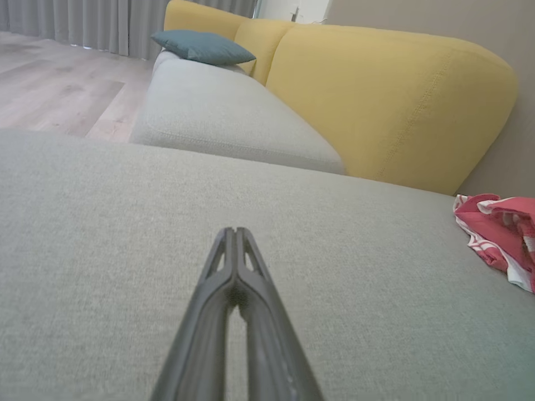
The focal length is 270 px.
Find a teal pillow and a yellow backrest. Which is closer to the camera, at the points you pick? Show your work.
Teal pillow: pixel (207, 48), depth ≈ 151.1 cm
Yellow backrest: pixel (402, 95), depth ≈ 63.3 cm
Comparison: 63.3 < 151.1
Answer: yellow backrest
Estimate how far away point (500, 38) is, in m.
0.698
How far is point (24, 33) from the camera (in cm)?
287.6
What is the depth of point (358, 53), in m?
0.813
